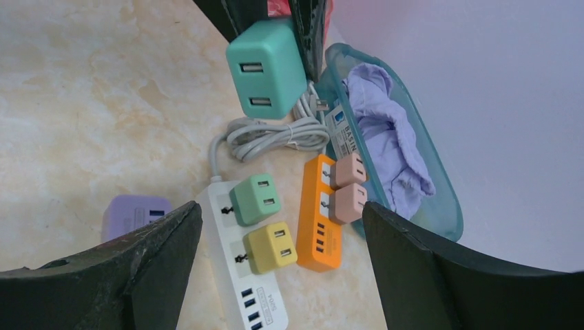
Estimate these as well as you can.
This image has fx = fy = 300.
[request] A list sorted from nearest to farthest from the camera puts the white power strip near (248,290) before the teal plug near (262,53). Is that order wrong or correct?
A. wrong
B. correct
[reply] A
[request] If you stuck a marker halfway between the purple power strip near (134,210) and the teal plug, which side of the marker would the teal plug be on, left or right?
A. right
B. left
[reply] A
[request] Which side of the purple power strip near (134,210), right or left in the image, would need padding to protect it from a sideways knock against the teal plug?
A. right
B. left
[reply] A
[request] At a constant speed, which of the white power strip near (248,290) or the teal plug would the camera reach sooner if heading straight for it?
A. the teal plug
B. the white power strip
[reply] A
